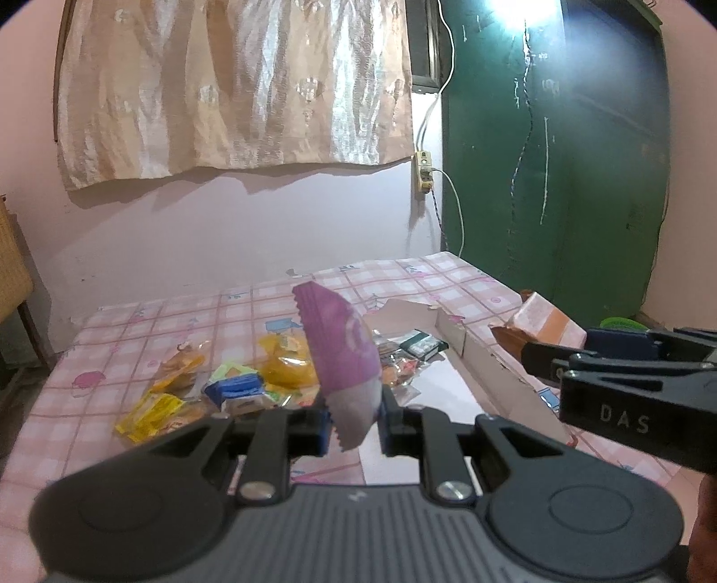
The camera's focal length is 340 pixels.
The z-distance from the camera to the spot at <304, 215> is 1111 mm.
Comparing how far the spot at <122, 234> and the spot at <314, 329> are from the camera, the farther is the spot at <122, 234>.
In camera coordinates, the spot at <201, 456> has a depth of 69 mm.
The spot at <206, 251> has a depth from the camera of 1041 mm.
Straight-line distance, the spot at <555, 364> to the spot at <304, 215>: 1078 mm.
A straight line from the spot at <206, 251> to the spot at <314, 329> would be 1073 mm long.
